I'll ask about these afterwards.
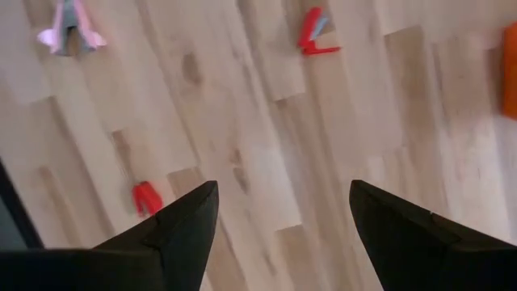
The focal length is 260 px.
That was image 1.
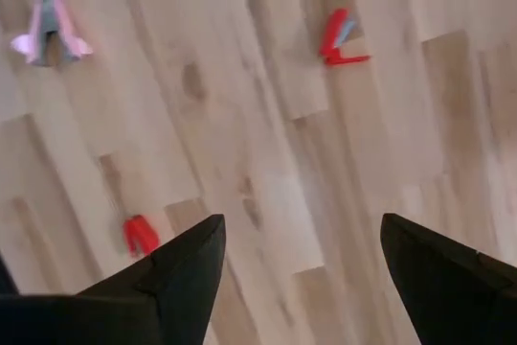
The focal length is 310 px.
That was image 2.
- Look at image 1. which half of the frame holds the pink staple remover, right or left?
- Left.
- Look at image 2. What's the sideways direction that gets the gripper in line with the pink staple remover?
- Left.
